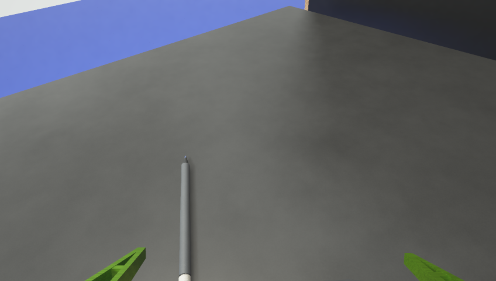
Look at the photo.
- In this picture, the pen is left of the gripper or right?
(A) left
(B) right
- A
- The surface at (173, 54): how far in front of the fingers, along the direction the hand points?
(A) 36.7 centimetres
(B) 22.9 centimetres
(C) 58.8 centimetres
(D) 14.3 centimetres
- A
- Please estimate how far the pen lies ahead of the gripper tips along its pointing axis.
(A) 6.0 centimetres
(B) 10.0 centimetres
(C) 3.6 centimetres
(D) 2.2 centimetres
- B
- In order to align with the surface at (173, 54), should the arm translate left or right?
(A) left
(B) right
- A
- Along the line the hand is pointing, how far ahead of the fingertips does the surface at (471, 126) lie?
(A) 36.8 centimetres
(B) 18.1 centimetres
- B
